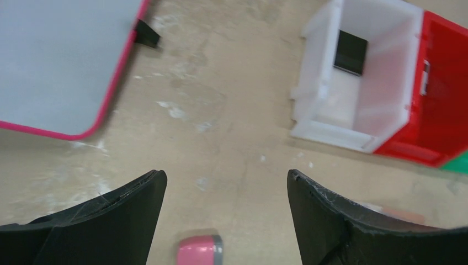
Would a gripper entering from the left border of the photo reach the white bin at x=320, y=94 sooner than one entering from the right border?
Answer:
no
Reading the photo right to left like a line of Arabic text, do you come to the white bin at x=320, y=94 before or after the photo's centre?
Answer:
before
